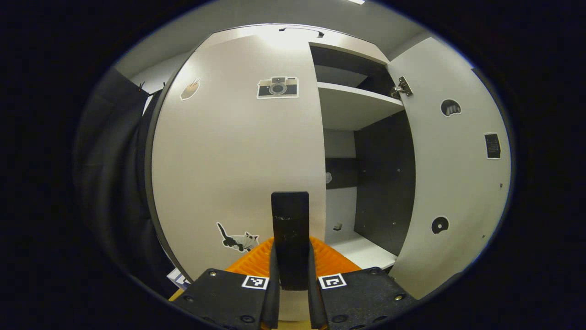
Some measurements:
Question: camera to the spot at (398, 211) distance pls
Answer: Approximately 11.3 inches

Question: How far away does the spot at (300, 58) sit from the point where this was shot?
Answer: Approximately 7.4 inches

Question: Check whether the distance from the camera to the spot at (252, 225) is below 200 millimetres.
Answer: Yes

